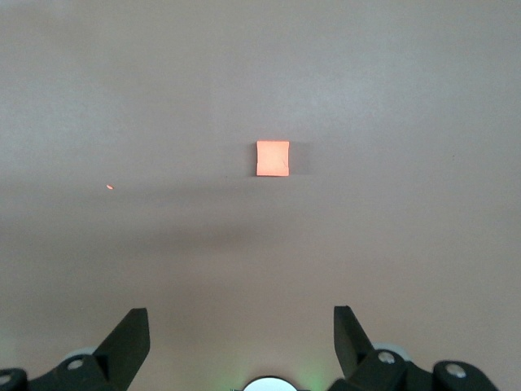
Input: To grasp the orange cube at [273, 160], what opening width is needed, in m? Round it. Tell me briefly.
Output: The orange cube at [273, 160]: about 0.06 metres.
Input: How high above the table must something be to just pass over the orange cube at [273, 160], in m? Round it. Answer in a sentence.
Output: It reaches 0.05 metres.
